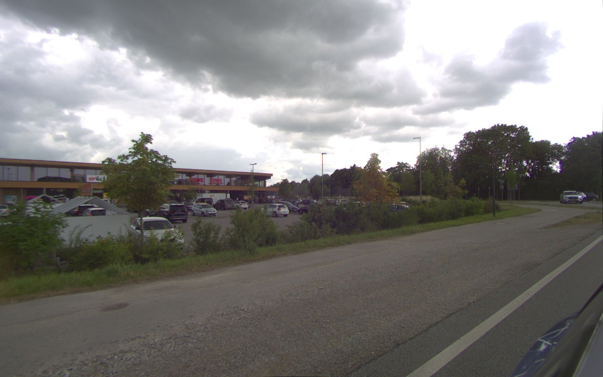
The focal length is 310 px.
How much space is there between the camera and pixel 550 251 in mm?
7824

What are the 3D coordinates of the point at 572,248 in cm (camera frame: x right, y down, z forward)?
(695, 155, 789)

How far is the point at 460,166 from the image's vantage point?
240 ft

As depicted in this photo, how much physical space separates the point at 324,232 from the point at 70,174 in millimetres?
63844

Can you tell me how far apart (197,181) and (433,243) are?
62949mm

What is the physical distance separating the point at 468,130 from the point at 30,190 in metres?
87.4

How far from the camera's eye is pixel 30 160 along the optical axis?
53800mm

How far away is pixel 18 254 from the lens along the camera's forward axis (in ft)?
24.7

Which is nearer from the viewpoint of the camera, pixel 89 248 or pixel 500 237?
pixel 89 248

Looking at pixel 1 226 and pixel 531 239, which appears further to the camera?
pixel 531 239

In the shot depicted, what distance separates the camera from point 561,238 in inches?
389

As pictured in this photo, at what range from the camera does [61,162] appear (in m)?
56.7

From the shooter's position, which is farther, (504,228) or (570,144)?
(570,144)

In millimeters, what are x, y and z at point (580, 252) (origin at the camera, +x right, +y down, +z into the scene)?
(6679, 1532, 7345)

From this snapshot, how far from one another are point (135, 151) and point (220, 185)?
6082 cm

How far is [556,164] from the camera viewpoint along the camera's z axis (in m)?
68.0

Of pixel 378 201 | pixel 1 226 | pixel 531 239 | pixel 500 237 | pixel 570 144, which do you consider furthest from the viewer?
pixel 570 144

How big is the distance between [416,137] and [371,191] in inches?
634

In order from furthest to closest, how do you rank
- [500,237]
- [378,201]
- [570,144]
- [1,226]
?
1. [570,144]
2. [378,201]
3. [500,237]
4. [1,226]

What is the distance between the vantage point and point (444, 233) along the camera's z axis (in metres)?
12.3

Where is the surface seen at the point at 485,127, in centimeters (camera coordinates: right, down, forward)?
(4427, -1311, 7328)

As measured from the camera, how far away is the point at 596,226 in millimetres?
13906

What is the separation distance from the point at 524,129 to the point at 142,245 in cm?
7813
